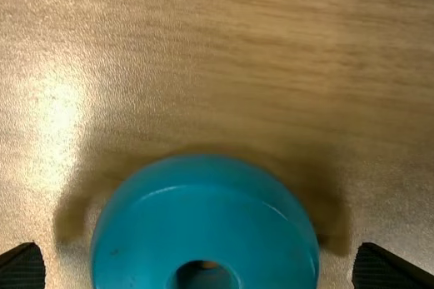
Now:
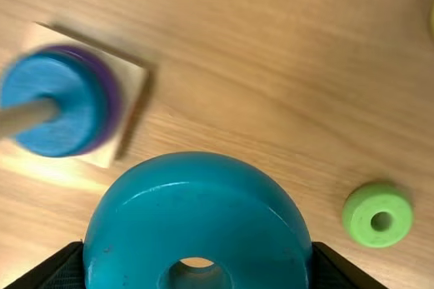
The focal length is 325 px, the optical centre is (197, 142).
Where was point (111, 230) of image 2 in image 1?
moved
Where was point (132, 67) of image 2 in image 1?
out of view
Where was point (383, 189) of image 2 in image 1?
out of view
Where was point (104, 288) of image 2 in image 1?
moved
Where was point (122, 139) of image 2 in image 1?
out of view
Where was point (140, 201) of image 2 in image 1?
moved
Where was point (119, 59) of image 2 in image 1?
out of view
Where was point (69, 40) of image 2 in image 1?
out of view
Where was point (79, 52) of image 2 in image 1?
out of view
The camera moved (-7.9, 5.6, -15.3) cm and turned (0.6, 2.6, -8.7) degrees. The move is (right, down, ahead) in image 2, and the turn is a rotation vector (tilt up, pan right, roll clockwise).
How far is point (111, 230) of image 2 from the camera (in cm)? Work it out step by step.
In image 1: it moved, so can't triangulate
Depth by eye ≈ 7.8 cm
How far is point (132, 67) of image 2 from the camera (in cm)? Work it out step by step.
In image 1: out of view, so can't triangulate
Depth by eye ≈ 22.9 cm
